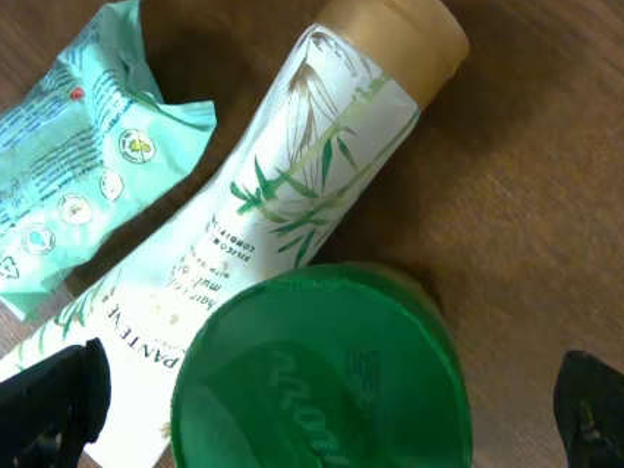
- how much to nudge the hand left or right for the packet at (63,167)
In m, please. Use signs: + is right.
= -0.098
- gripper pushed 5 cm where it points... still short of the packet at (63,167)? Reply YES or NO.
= YES
